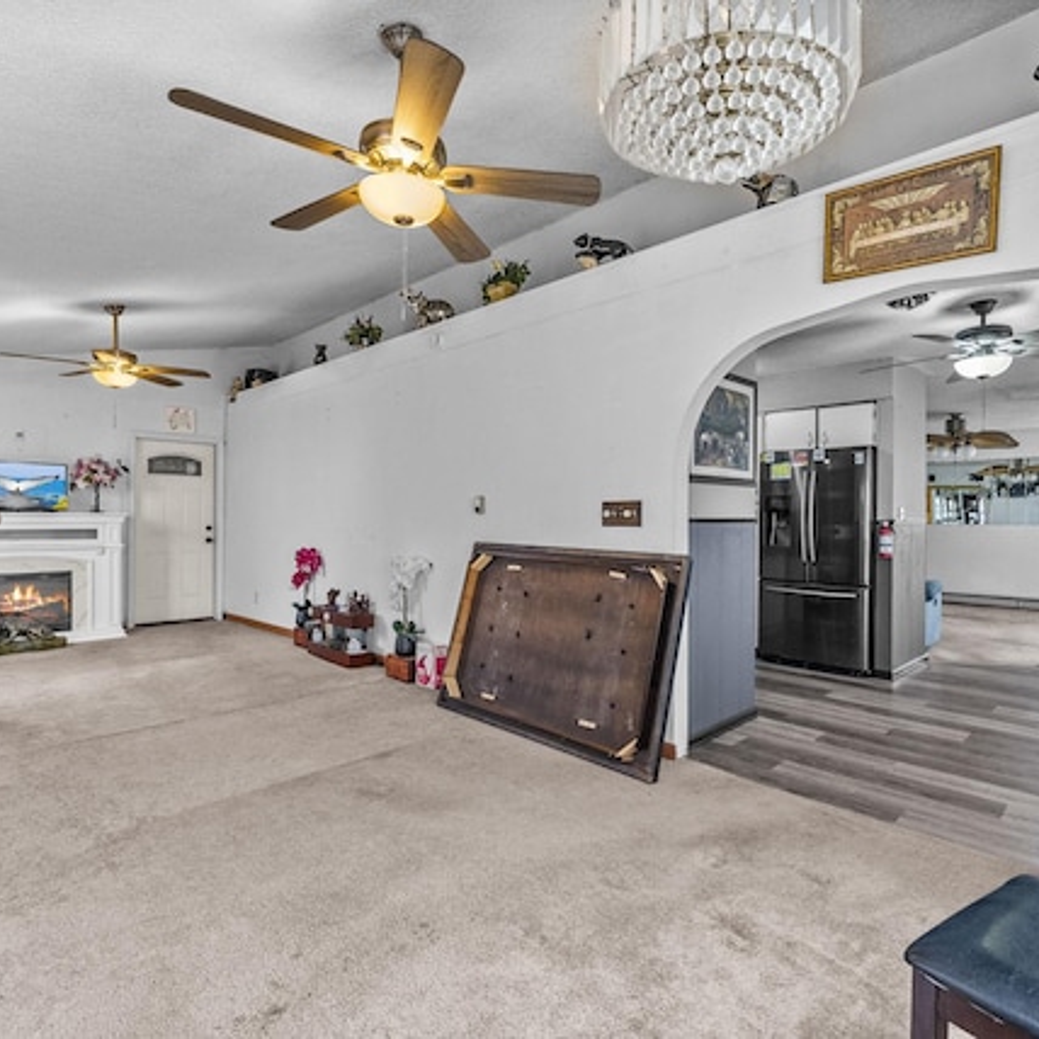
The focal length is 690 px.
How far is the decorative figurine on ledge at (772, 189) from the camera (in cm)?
339.6
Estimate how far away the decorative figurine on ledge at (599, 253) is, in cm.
420.3
